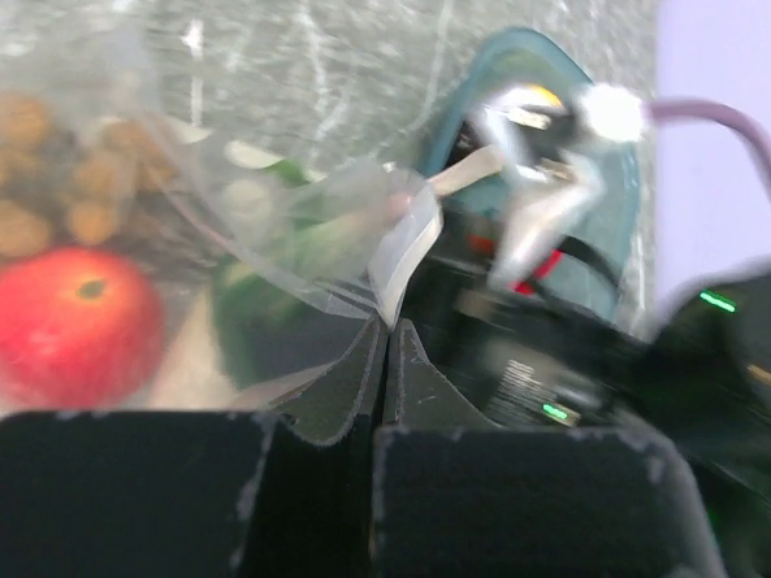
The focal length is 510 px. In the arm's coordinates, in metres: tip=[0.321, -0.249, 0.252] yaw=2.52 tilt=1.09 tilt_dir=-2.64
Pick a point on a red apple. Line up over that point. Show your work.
Red apple: pixel (82, 314)
Where the gripper would land: (204, 310)
Offset right in the picture ≈ -0.059 m
Offset up in the picture ≈ 0.000 m
Picture right, in the arm's axes = (cos(yaw), sin(yaw)) = (cos(2.52), sin(2.52)) = (-0.813, 0.582)
Picture up, in the arm's axes = (-sin(yaw), cos(yaw)) = (-0.582, -0.813)
Move = offset right × picture right + offset up × picture up = -0.059 × (-0.813, 0.582) + 0.000 × (-0.582, -0.813) = (0.048, -0.034) m
Target = tip + move = (0.321, -0.249) + (0.048, -0.034) = (0.369, -0.283) m
Distance to move = √(0.048² + (-0.034)²) = 0.059 m
Lined up before the move (within 0.02 m)? 0.059 ≥ 0.02, so no
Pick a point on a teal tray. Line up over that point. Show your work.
Teal tray: pixel (518, 55)
Where the gripper would land: (204, 310)
Offset right in the picture ≈ 0.244 m
Offset up in the picture ≈ 0.216 m
Picture right, in the arm's axes = (cos(yaw), sin(yaw)) = (cos(2.52), sin(2.52)) = (-0.813, 0.582)
Picture up, in the arm's axes = (-sin(yaw), cos(yaw)) = (-0.582, -0.813)
Move = offset right × picture right + offset up × picture up = 0.244 × (-0.813, 0.582) + 0.216 × (-0.582, -0.813) = (-0.324, -0.034) m
Target = tip + move = (0.321, -0.249) + (-0.324, -0.034) = (-0.003, -0.283) m
Distance to move = √((-0.324)² + (-0.034)²) = 0.326 m
Lined up before the move (within 0.02 m)? 0.326 ≥ 0.02, so no
